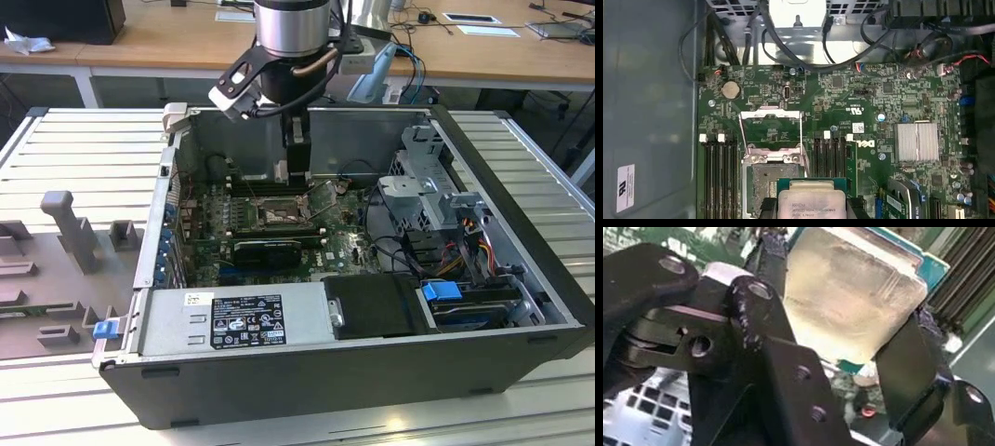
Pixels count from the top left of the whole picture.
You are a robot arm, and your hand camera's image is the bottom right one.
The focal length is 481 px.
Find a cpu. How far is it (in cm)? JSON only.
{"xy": [854, 278], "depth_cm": 13.9}
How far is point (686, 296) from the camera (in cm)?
10.2
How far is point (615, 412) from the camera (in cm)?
31.4
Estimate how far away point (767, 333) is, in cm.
9.7
